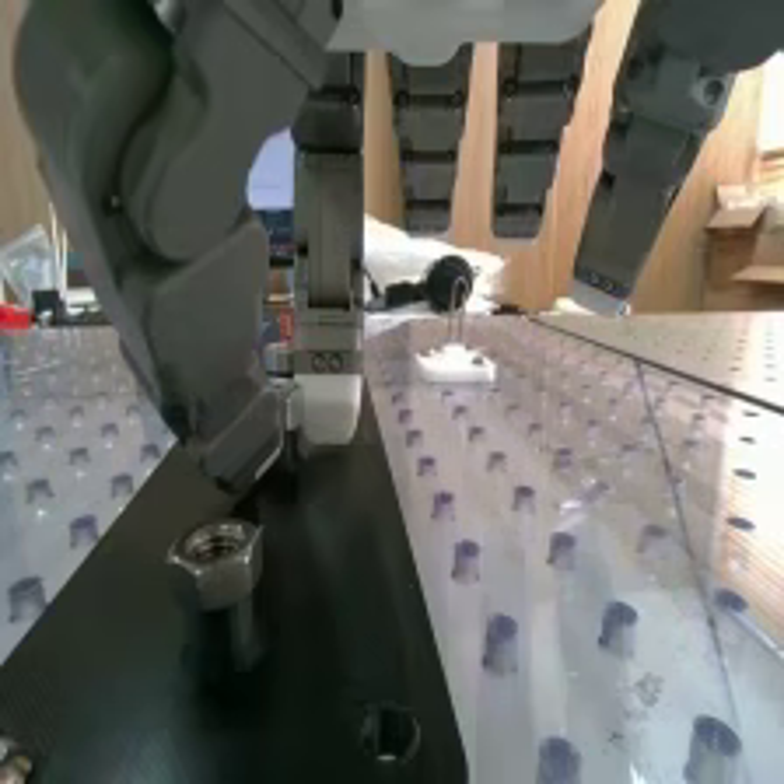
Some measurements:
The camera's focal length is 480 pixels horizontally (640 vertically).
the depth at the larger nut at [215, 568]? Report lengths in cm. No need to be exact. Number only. 7
